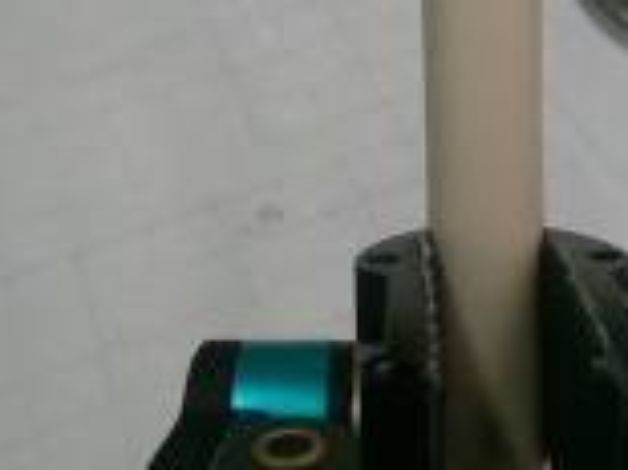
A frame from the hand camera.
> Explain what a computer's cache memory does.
It keeps frequently used data close to the processor so that it can be accessed quickly.
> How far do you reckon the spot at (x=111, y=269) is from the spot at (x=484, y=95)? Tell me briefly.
Looks like 8.6 in.
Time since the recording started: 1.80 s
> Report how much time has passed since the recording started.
1.80 s
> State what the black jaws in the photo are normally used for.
They are used for gripping and holding objects.
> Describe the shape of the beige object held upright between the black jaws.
It is a long, straight rod with a smooth, rounded surface.
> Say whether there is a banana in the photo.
No, there isn't.
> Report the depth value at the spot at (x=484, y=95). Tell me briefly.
Roughly 3.7 in from the viewpoint.
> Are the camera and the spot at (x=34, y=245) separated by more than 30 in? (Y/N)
N
